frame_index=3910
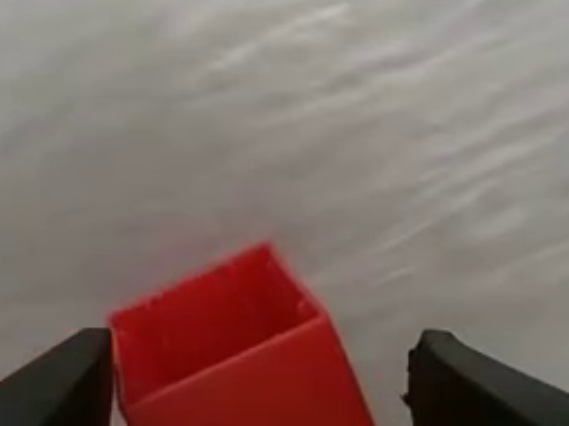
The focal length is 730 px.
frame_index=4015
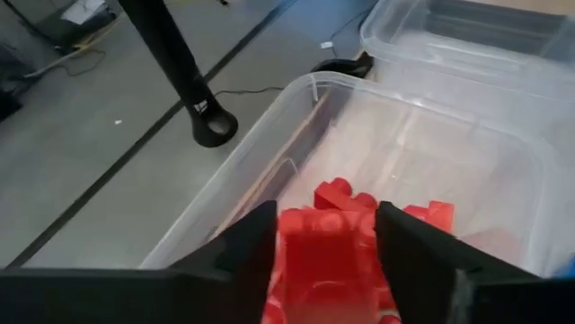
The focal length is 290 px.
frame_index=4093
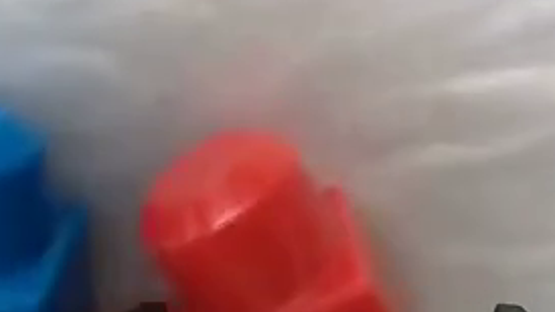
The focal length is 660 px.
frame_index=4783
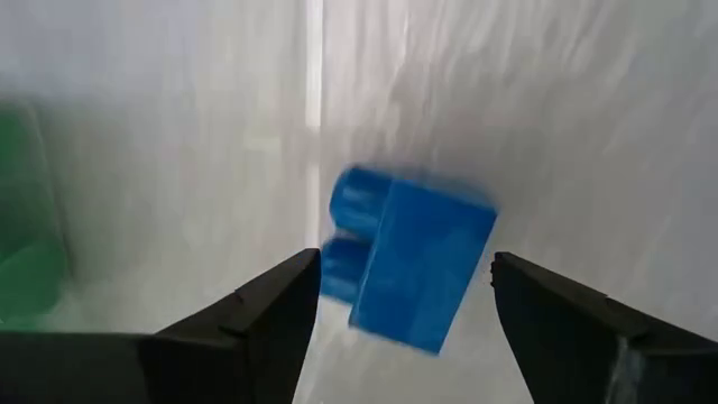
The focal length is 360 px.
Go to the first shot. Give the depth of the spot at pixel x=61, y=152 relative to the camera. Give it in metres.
~0.110 meters.
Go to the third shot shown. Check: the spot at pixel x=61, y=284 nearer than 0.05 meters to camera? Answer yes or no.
No.
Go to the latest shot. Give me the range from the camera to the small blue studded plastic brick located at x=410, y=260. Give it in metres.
~0.123 meters.
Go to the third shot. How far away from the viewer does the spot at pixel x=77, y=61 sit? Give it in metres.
~0.106 meters.
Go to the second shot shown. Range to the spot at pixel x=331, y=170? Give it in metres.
~0.351 meters.
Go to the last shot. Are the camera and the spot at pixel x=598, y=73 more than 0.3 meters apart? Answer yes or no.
No.
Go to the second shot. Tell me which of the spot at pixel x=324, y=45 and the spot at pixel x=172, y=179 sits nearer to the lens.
The spot at pixel x=172, y=179.
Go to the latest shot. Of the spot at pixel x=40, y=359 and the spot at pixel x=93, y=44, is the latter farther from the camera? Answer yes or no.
Yes.
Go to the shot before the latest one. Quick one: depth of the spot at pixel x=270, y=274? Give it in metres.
~0.096 meters.
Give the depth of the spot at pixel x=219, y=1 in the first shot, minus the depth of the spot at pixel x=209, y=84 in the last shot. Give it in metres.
-0.040 meters.
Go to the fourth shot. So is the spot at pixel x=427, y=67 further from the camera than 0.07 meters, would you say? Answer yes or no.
Yes.
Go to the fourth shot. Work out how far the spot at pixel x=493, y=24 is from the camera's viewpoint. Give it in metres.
~0.129 meters.
